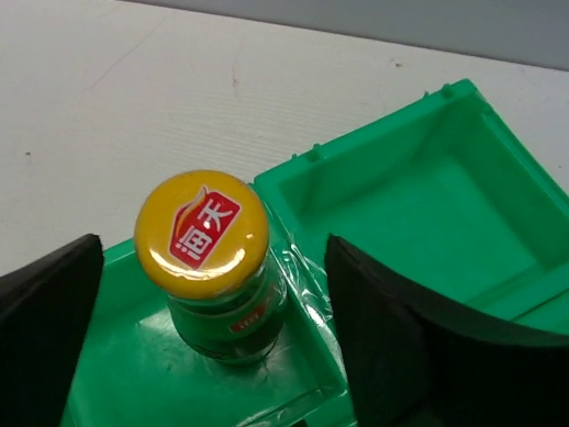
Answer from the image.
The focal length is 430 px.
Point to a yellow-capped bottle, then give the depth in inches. x=203, y=231, 4.0 inches
